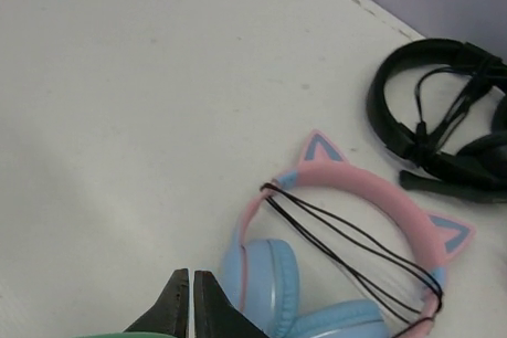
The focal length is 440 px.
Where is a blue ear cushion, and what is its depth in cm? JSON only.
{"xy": [348, 321], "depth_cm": 30.1}
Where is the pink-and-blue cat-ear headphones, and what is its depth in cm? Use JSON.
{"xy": [260, 280], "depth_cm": 31.2}
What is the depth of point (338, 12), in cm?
51.7
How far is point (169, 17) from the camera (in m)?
0.511
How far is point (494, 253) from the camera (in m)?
0.400
